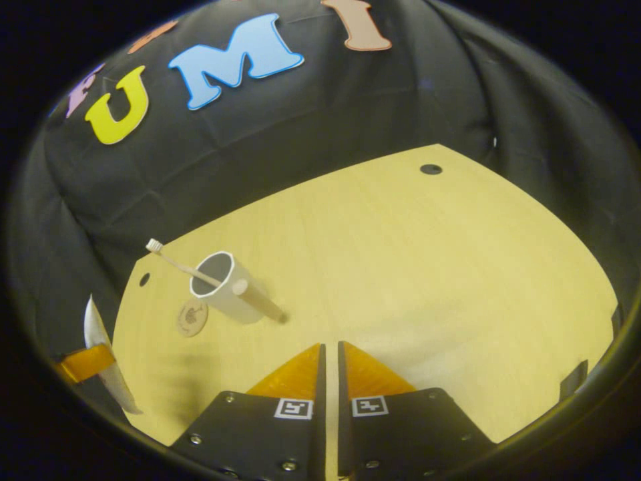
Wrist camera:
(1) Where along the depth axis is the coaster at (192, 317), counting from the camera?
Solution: 333 mm
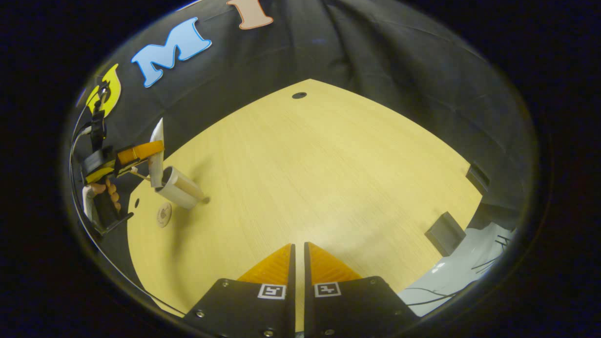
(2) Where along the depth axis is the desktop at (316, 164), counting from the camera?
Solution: 307 mm
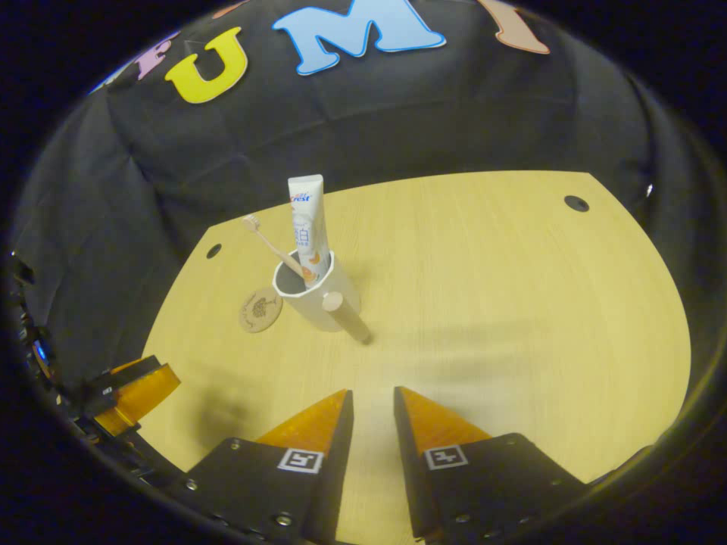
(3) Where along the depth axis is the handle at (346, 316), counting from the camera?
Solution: 229 mm
